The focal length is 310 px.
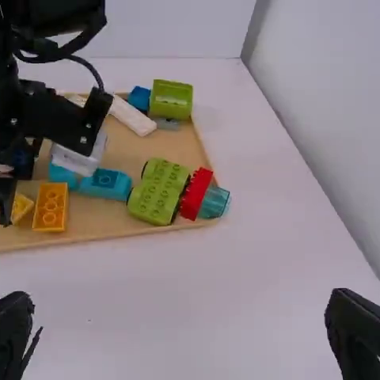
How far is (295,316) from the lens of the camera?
0.344 meters

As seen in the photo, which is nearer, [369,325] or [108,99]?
[369,325]

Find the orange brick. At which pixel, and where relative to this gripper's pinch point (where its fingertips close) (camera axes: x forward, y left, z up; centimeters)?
(50, 207), offset (25.8, 15.9, 1.5)

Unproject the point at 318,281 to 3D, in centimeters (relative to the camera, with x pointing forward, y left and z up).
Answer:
(37.8, -15.5, -11.1)

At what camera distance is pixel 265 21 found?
24.84 inches

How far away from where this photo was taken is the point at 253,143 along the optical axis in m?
0.517

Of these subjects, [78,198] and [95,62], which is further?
[95,62]

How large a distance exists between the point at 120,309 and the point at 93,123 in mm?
187

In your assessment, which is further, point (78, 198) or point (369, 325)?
point (78, 198)

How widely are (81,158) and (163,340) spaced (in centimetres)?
19.3

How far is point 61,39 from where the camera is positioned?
0.553 m

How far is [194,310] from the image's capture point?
329 millimetres

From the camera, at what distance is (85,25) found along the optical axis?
0.772 ft

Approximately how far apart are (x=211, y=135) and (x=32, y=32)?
33.0 centimetres

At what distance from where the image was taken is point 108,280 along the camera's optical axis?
0.331 metres

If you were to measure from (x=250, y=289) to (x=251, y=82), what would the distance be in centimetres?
43.9

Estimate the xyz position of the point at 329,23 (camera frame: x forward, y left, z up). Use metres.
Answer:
(0.471, -0.209, 0.249)

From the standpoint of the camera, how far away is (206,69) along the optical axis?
638 mm
